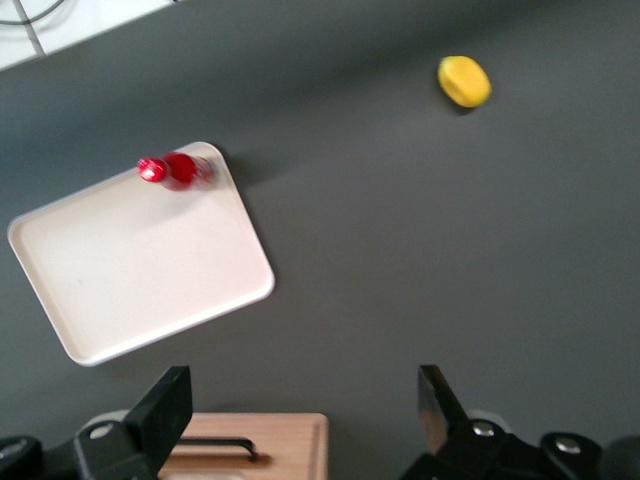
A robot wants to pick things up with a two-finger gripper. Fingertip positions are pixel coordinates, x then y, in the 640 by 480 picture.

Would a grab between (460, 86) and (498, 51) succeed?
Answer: No

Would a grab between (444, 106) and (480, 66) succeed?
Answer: Yes

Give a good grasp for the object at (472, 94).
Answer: [[447, 109], [473, 58]]

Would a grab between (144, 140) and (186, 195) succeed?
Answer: Yes

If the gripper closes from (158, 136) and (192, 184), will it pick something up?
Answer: No

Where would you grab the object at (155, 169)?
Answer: [[147, 142], [183, 194]]

